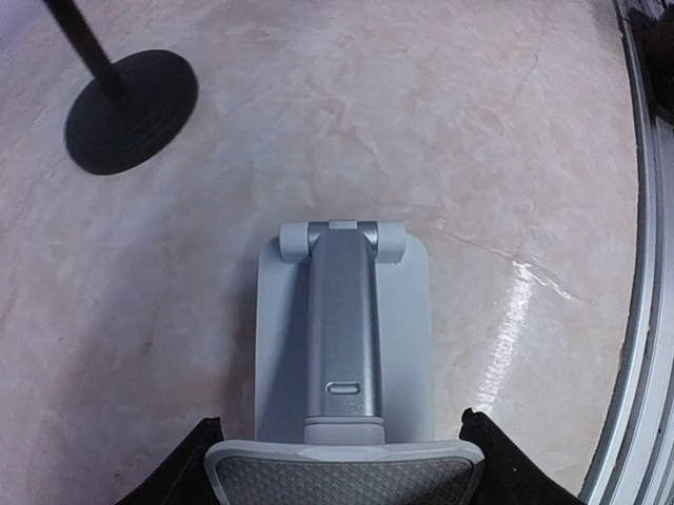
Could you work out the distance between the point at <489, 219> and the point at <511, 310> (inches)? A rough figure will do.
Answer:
2 in
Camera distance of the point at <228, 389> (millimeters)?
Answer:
171 mm
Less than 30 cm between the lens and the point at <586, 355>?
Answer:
Yes
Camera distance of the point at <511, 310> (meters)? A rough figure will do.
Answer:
0.18 m
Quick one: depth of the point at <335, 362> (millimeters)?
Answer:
100 mm
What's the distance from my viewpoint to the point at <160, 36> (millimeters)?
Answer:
269 mm
